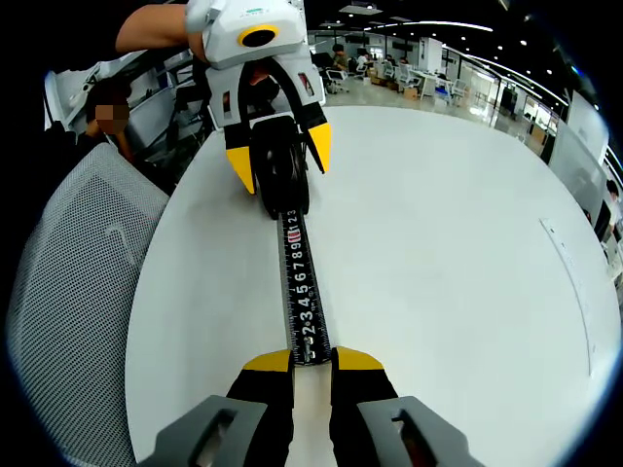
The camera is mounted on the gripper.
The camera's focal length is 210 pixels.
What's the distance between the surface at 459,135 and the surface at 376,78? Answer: Roughly 459 centimeters.
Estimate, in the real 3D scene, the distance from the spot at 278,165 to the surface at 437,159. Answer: Somewhere around 23 centimeters.
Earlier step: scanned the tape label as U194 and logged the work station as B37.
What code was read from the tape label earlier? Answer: The tape label was scanned as U194.
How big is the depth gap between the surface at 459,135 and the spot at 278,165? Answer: It's 13 centimeters farther away.
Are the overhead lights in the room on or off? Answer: They are on.
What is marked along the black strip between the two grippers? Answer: It has white numbers and fine graduation lines like a measuring tape, with one red-and-white mark.
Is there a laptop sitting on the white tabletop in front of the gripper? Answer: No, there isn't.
